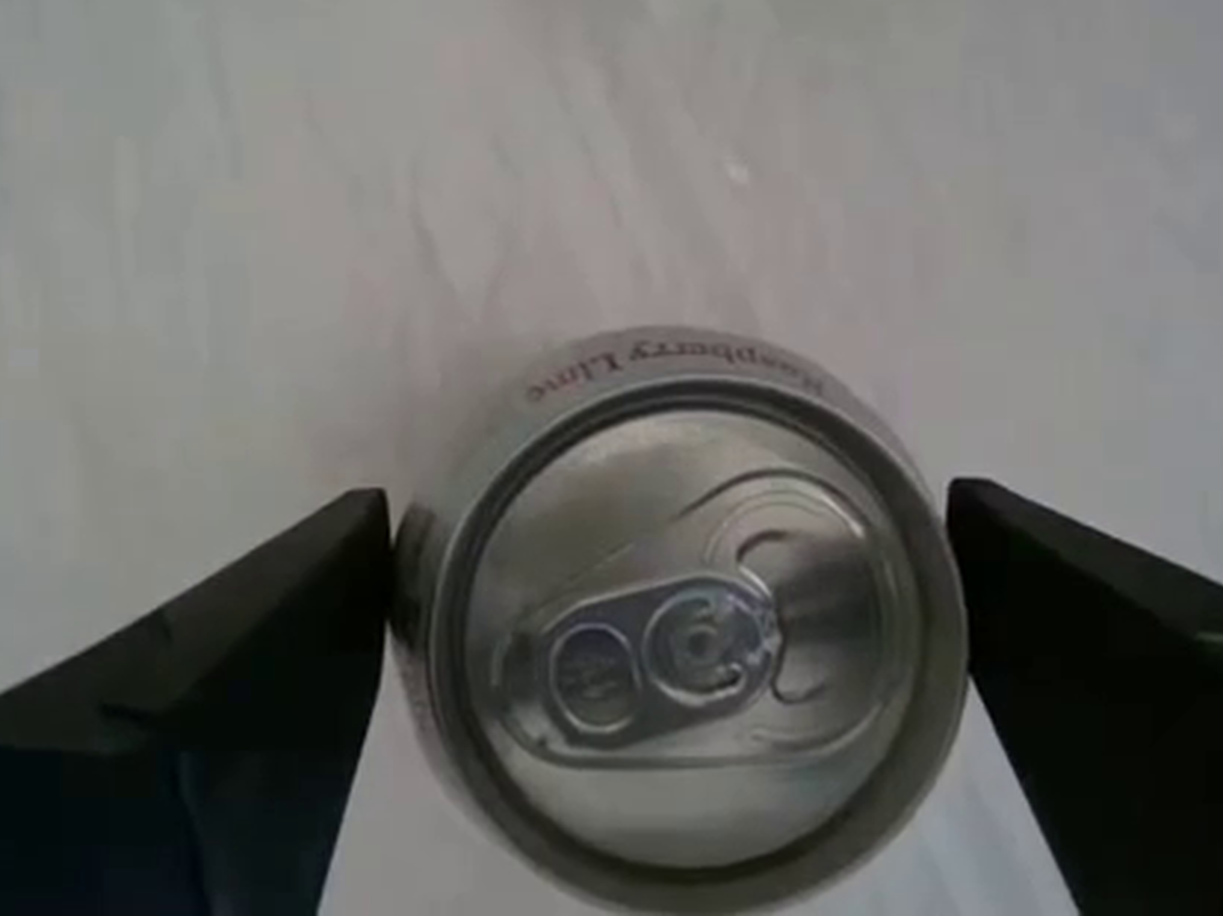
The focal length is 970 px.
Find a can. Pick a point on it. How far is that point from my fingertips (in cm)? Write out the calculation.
Where the fingertips would meet: pixel (673, 546), depth ≈ 10.9 cm
Can: pixel (677, 621), depth ≈ 8.6 cm
Ahead = object depth - fingertip depth = 8.6 - 10.9 = -2.3 cm
Right of the fingertips ≈ -0.2 cm
Down from the fingertips ≈ 0.3 cm
Total distance = sqrt(ahead^2 + right^2 + down^2) = sqrt((-2.3)^2 + (-0.2)^2 + 0.3^2) = 2.3 cm
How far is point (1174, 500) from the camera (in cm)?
21.4
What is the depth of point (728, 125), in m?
0.207
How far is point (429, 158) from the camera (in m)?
0.203
